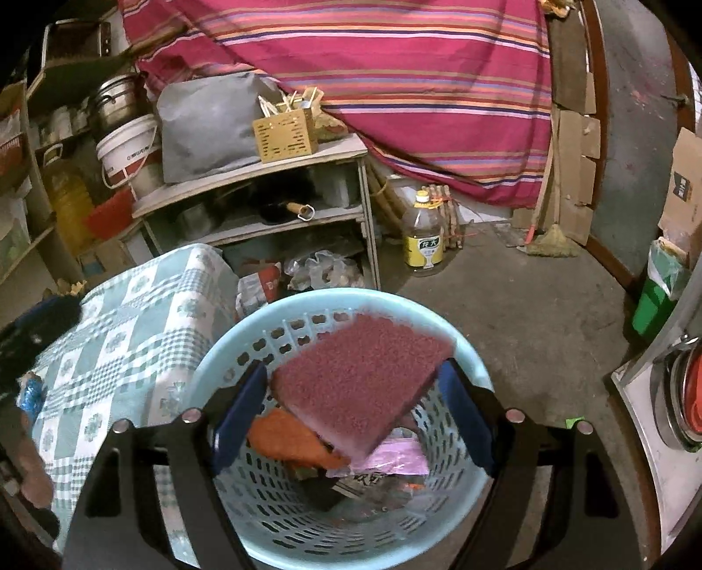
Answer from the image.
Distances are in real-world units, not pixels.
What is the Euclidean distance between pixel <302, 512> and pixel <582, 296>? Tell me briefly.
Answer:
121.0 centimetres
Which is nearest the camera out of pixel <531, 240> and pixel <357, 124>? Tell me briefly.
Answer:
Pixel <357, 124> is closer to the camera.
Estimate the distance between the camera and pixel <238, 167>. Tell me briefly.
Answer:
Estimated at 69.6 centimetres.
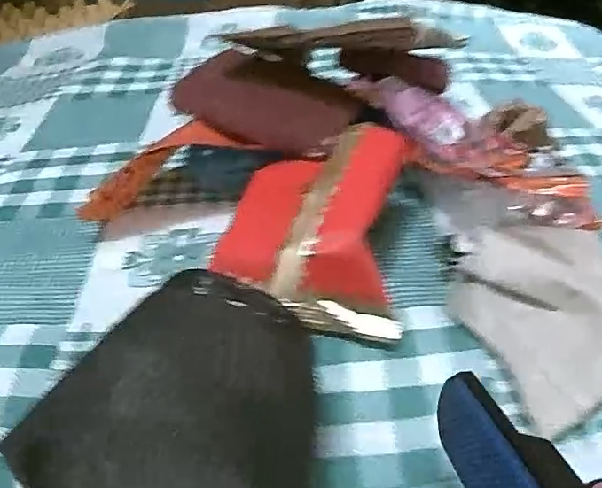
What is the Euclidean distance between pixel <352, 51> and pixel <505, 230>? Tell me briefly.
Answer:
11.3 centimetres
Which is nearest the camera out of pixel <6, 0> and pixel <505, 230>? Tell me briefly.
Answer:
Pixel <505, 230> is closer to the camera.
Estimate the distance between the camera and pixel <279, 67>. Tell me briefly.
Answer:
Estimated at 26.4 centimetres.
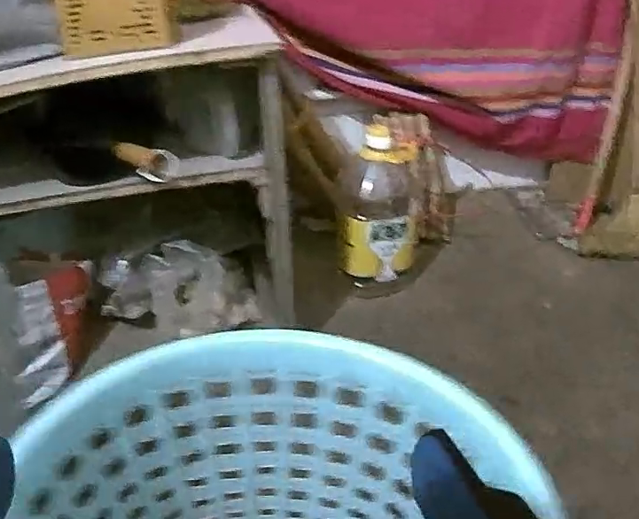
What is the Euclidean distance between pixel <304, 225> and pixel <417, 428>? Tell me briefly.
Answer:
98.0 centimetres
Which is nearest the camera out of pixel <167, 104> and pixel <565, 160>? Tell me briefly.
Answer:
Pixel <167, 104> is closer to the camera.
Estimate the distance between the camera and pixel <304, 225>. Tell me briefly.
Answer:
Estimated at 122.6 centimetres.
